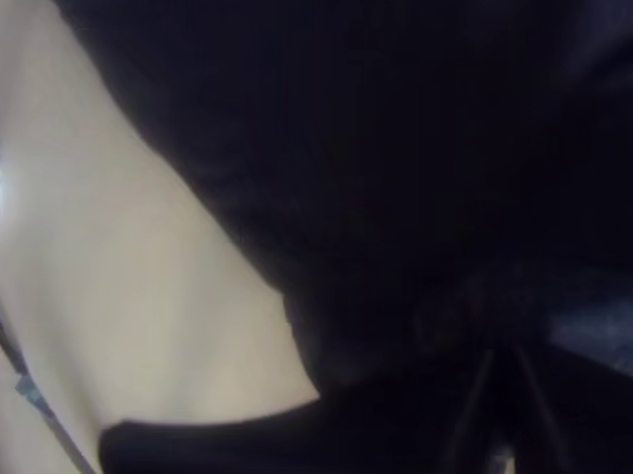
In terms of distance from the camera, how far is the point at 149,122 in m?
0.306

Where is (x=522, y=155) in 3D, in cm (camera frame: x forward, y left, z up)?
(18.6, -7.0, 2.8)

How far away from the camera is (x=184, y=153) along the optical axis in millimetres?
286

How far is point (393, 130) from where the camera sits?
0.219m

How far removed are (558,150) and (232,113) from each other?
15.5 centimetres

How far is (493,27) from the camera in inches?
7.67

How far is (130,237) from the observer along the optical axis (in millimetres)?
321

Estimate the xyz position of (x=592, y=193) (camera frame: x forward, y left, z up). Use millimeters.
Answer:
(166, -87, 14)

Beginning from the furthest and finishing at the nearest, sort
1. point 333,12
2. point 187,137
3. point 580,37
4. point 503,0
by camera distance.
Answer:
point 187,137, point 333,12, point 503,0, point 580,37

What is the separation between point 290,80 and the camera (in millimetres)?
251

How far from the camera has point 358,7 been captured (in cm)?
23.3

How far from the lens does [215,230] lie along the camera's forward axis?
0.912ft

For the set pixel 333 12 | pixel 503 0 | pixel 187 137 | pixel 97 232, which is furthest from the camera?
pixel 97 232

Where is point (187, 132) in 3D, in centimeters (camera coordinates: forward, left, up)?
(28.4, 6.8, 5.1)

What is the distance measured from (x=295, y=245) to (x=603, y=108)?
0.129 metres

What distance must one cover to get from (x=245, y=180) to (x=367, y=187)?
6.5cm

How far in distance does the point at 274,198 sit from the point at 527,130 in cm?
11.1

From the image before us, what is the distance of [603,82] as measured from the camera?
0.555 ft

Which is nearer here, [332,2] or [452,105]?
[452,105]

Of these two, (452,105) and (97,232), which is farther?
(97,232)

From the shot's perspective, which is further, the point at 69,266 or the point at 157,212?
the point at 69,266

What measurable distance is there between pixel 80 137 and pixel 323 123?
0.210 m

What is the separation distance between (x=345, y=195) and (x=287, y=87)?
0.205 ft
